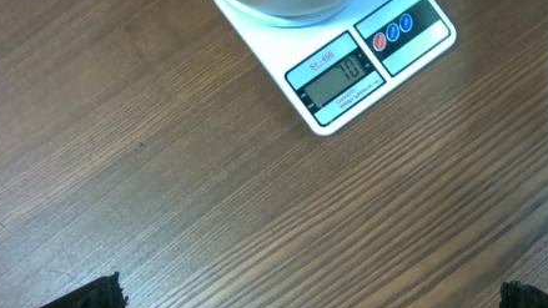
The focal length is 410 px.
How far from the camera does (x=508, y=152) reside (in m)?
0.32

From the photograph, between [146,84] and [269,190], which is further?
[146,84]

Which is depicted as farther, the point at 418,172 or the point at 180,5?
the point at 180,5

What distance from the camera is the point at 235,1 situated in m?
0.32

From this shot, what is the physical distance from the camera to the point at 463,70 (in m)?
0.34

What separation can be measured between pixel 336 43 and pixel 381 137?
87 millimetres

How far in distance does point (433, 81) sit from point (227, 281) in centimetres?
24.1

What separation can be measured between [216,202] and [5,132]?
0.630 feet

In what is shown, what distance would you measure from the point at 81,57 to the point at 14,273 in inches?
7.37

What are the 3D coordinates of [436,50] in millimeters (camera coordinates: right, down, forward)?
(137, -88, 329)

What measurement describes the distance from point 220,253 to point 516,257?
24.0cm

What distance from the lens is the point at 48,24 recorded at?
15.27 inches

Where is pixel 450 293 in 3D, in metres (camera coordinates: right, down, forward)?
(0.141, 0.112, 0.307)

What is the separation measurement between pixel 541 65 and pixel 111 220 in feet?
1.28

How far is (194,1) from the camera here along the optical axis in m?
0.38

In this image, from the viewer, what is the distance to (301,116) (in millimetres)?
346

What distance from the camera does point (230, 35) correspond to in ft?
1.20

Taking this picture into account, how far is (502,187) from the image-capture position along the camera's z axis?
1.040ft

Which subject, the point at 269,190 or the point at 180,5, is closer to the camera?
the point at 269,190

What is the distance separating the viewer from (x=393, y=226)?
12.66 inches

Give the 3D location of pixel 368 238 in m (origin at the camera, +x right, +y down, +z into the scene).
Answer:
(0.077, 0.069, 0.322)
